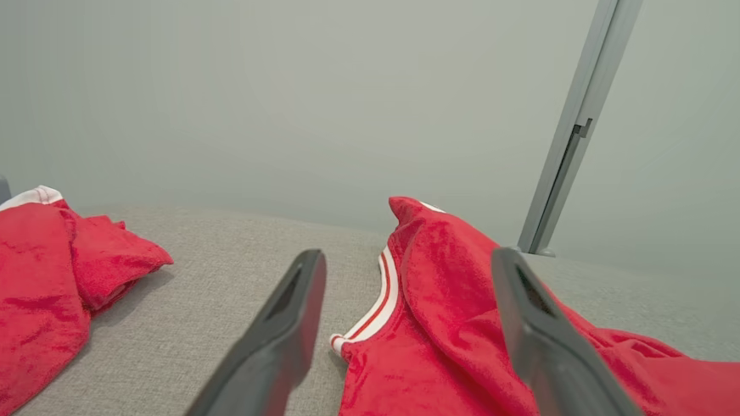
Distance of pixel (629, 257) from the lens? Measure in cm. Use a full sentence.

Pixel (629, 257) sits 78.0 cm from the camera.

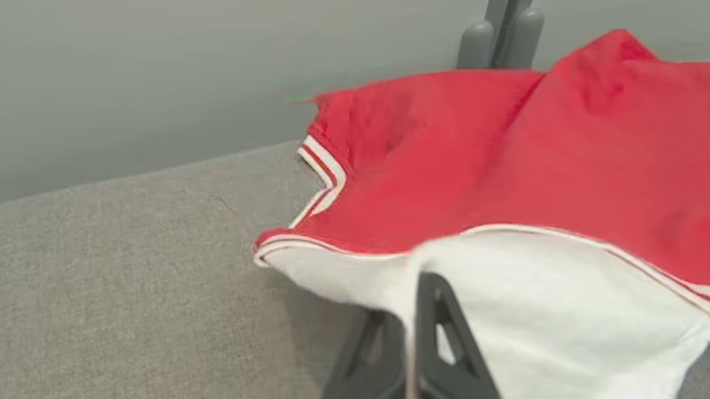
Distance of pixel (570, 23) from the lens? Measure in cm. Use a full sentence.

Pixel (570, 23) sits 70.7 cm from the camera.

